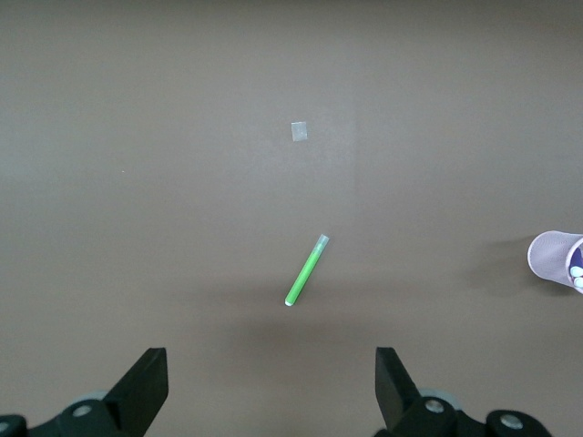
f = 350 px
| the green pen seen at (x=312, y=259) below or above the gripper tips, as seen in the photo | above |
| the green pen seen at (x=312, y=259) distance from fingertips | 41.5 centimeters |
